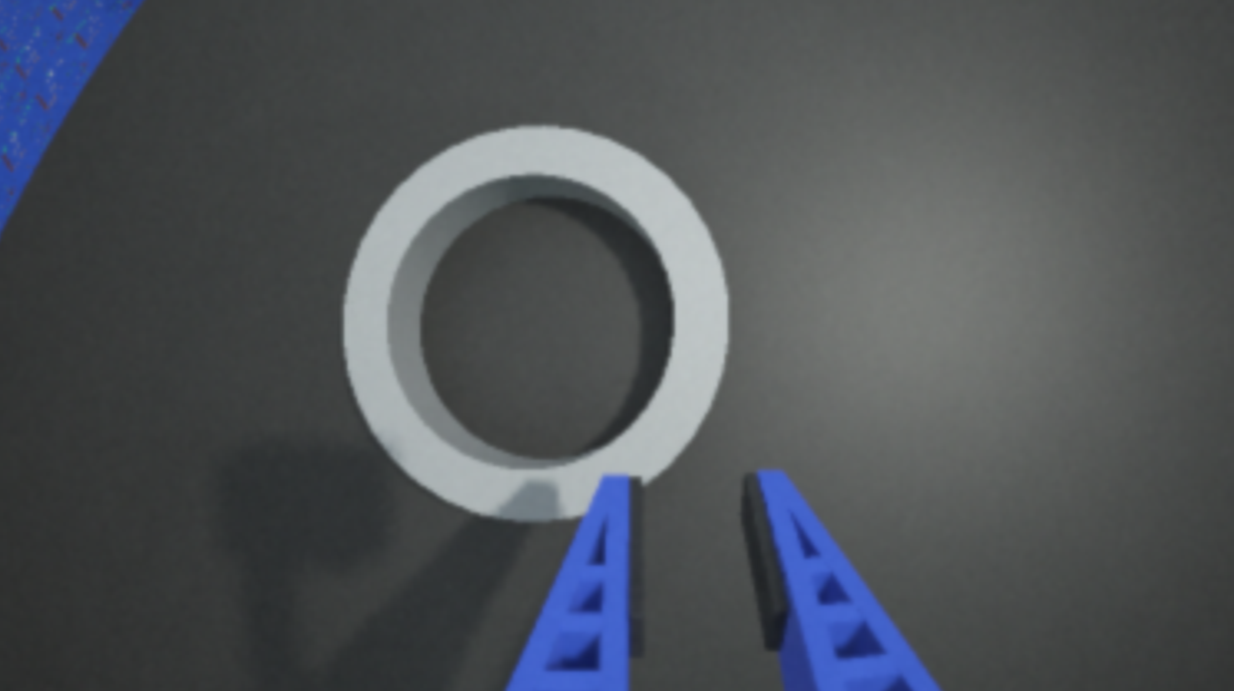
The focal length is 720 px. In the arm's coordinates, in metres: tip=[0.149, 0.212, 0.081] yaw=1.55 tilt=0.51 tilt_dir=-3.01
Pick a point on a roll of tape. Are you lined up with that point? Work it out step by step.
Roll of tape: at (415, 259)
Spot straight below the gripper: (693, 451)
Gap right in the image ≈ -0.076 m
Gap up in the image ≈ 0.053 m
Image right, in the arm's axes = (cos(yaw), sin(yaw)) = (cos(1.55), sin(1.55)) = (0.021, 1.000)
Image up, in the arm's axes = (-sin(yaw), cos(yaw)) = (-1.000, 0.021)
Move = gap right × image right + gap up × image up = -0.076 × (0.021, 1.000) + 0.053 × (-1.000, 0.021) = (-0.055, -0.075) m
Target = tip + move = (0.149, 0.212) + (-0.055, -0.075) = (0.094, 0.137) m
Distance to move = √((-0.055)² + (-0.075)²) = 0.093 m
Lined up (within 0.02 m)? 0.093 ≥ 0.02, so no
